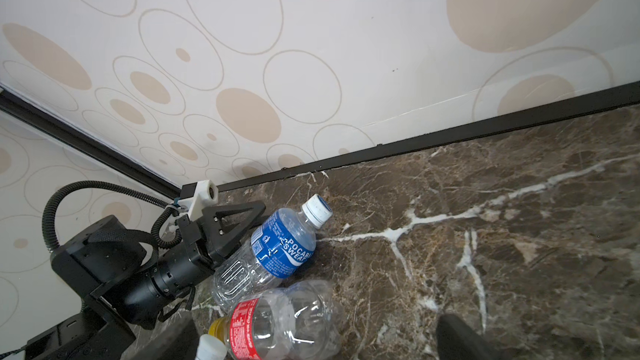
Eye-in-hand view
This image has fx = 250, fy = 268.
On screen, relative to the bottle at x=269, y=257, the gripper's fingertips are lower.
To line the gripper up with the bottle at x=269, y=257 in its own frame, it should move 48 mm left and 94 mm down.
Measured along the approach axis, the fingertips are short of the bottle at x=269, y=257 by 142 mm.
